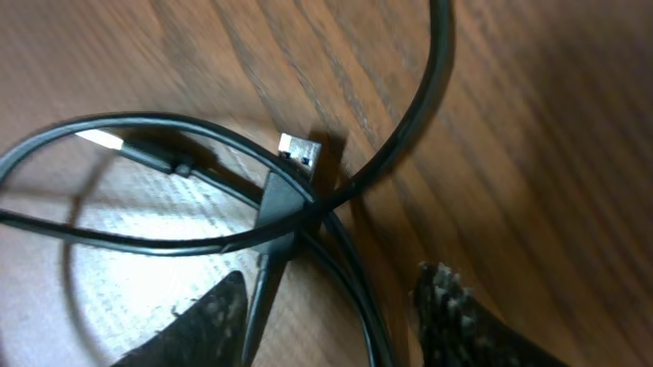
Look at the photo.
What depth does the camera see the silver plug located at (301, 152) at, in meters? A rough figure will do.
0.11
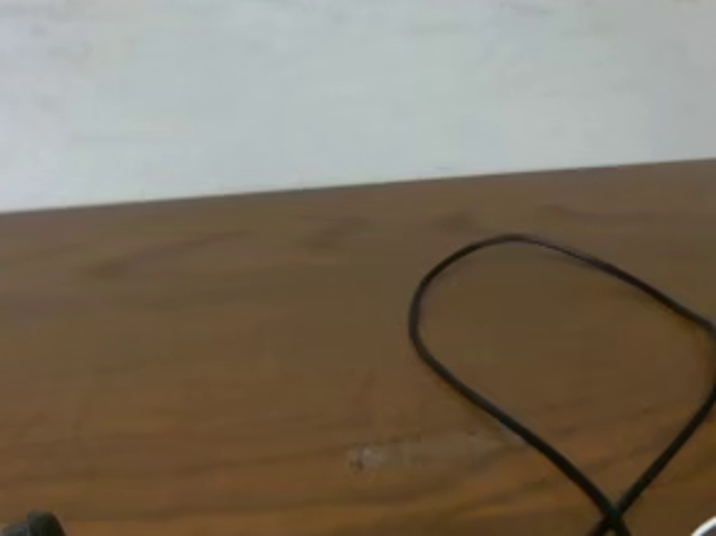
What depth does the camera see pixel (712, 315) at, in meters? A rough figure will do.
0.43
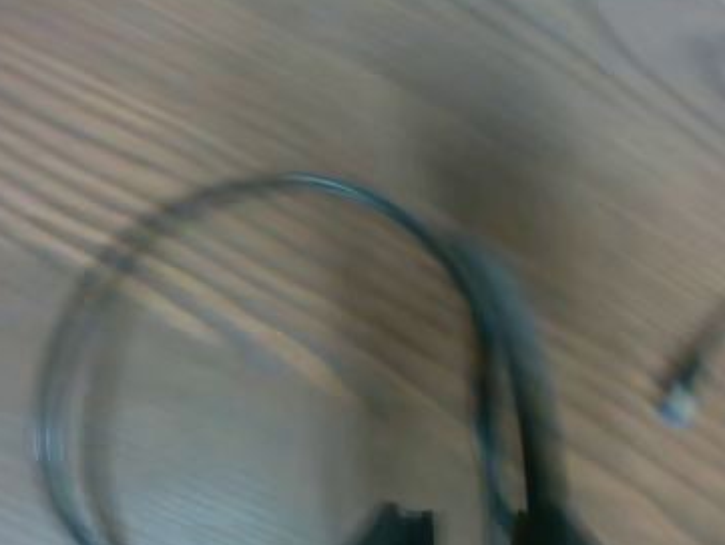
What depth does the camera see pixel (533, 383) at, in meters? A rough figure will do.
0.28
